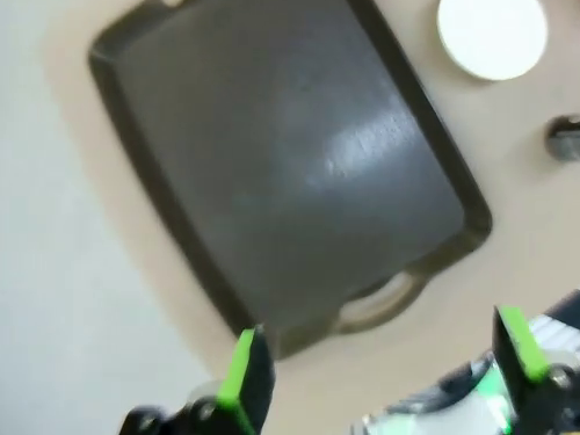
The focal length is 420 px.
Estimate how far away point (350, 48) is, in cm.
40.2
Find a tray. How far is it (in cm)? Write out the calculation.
Pixel: (304, 173)
Edges: (157, 210), (411, 69)
Apparent span = √((411 - 157)² + (210 - 69)²) = 291 px
True span ≈ 29.0 cm
Distance = focal length × true span / apparent span = 420 × 29.0 / 291 = 41.9 cm
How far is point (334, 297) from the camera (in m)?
0.420
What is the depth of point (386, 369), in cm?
44.8
